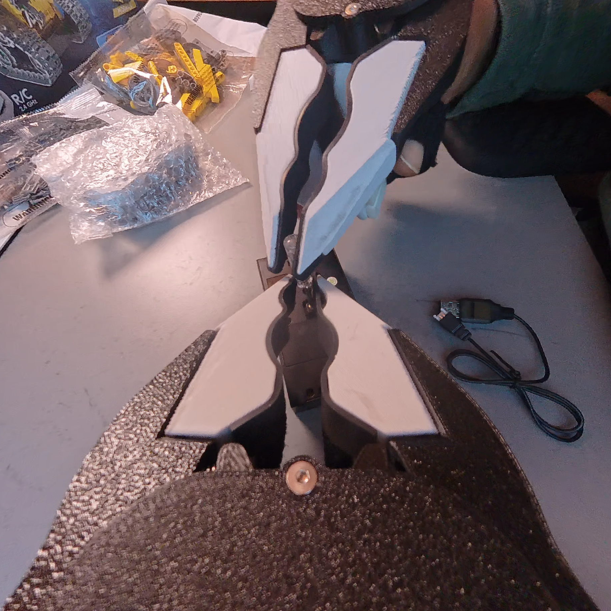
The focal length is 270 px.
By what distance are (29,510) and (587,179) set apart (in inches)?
19.55

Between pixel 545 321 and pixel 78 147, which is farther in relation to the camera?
pixel 78 147

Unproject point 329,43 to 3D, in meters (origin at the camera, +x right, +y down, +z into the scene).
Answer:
(0.011, -0.120, 0.125)

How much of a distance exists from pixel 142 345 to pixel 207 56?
1.281 feet

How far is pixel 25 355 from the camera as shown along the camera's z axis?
7.46 inches

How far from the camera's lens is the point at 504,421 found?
0.156 meters

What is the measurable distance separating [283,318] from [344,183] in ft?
0.193

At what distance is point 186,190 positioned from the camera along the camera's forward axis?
250 mm

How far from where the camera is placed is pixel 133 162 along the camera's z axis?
0.229 metres

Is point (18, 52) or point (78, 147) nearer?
point (78, 147)

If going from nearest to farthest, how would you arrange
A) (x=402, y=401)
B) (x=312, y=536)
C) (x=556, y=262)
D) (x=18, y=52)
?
(x=312, y=536) < (x=402, y=401) < (x=556, y=262) < (x=18, y=52)

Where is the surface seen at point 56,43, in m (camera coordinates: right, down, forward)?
(-0.314, -0.330, 0.347)

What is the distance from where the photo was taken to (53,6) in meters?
0.332

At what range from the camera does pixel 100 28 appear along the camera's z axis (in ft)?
1.249

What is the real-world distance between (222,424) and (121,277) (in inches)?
8.14

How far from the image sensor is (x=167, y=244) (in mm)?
235

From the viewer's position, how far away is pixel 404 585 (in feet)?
0.129

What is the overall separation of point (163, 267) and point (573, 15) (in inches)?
13.48

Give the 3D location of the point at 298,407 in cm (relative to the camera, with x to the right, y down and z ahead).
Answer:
(-0.4, 5.9, 15.6)

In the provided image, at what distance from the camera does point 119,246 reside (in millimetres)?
235

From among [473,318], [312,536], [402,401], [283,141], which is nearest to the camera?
[312,536]

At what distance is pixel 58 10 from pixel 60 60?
0.165ft

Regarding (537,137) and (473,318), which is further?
(537,137)
